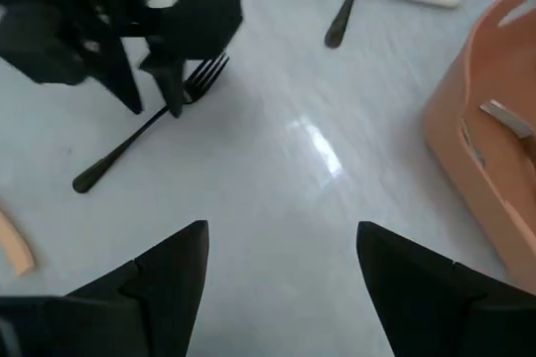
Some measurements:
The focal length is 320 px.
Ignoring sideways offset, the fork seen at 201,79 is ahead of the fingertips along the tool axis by 24.0 cm.
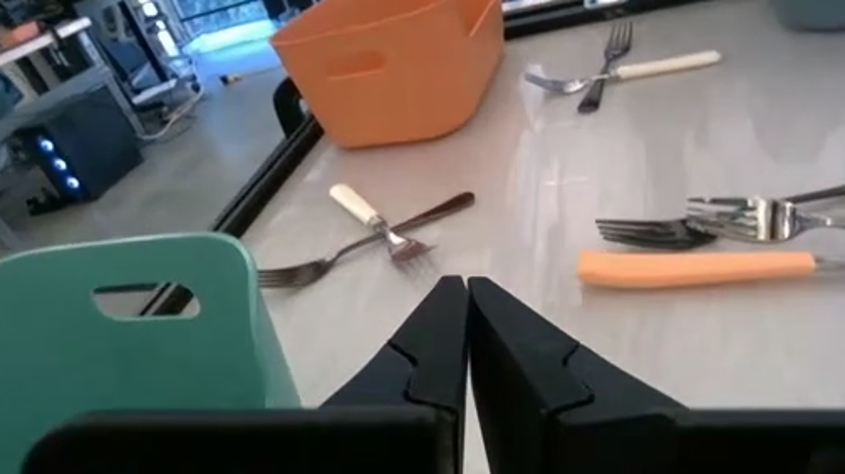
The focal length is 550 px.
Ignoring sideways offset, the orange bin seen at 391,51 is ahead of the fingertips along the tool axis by 37.3 cm.
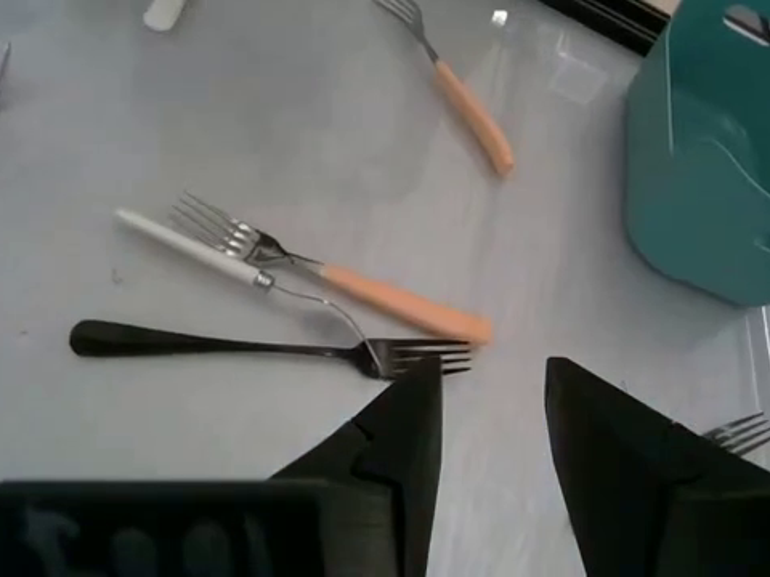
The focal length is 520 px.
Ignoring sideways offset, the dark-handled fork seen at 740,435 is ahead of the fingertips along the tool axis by 22.8 cm.
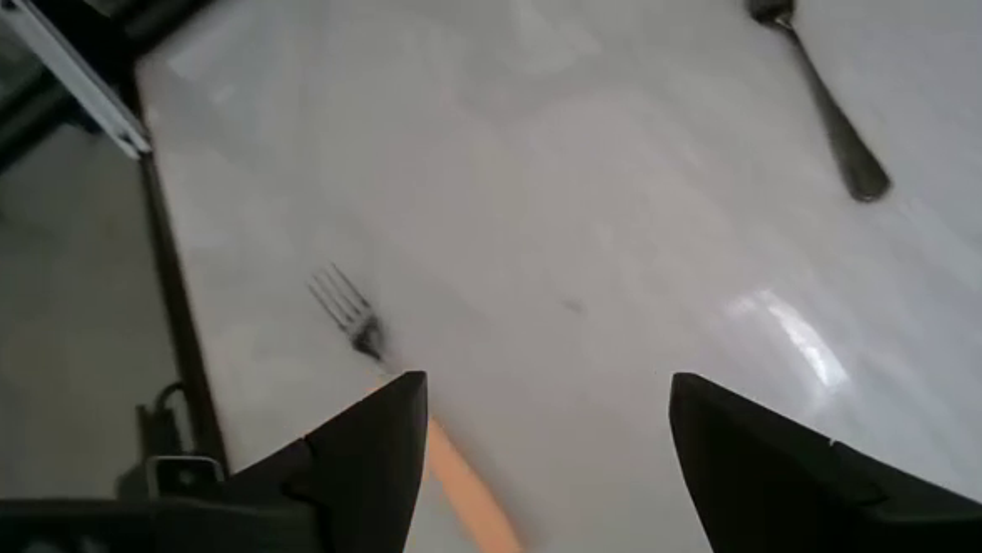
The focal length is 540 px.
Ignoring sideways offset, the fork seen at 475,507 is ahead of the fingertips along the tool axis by 11.4 cm.
